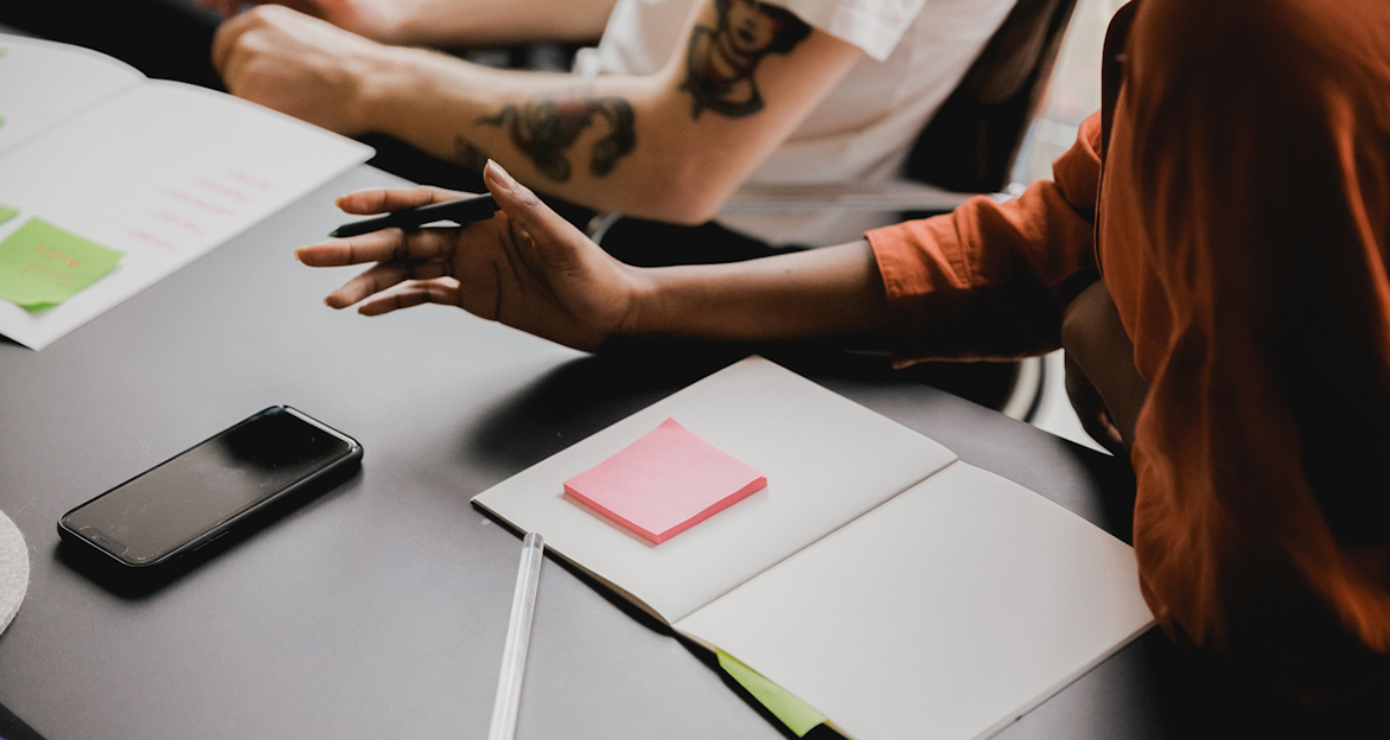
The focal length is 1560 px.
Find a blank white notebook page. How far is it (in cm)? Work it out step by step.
Location: (754, 529)
Edges: (514, 524), (947, 450)
Apparent size = sqrt((947 - 514)^2 + (524 - 450)^2) = 439 px
Physical size ≈ 22.2 cm
Depth = focal length * physical size / apparent size = 1560 * 22.2 / 439 = 78.9 cm
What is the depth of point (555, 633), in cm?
70.9
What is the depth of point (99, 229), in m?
0.981
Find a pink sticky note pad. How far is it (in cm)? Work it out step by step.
Location: (664, 483)
Edges: (565, 491), (765, 476)
Apparent size = sqrt((765 - 565)^2 + (491 - 476)^2) = 201 px
Physical size ≈ 10.0 cm
Depth = focal length * physical size / apparent size = 1560 * 10.0 / 201 = 77.6 cm
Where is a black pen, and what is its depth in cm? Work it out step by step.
Location: (426, 216)
Edges: (330, 234), (496, 203)
Apparent size = sqrt((496 - 330)^2 + (234 - 203)^2) = 169 px
Physical size ≈ 9.6 cm
Depth = focal length * physical size / apparent size = 1560 * 9.6 / 169 = 88.6 cm
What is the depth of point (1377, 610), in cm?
65.3
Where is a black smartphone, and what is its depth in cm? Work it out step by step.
Location: (211, 490)
Edges: (72, 543), (345, 434)
Apparent size = sqrt((345 - 72)^2 + (543 - 434)^2) = 294 px
Physical size ≈ 14.5 cm
Depth = focal length * physical size / apparent size = 1560 * 14.5 / 294 = 76.9 cm
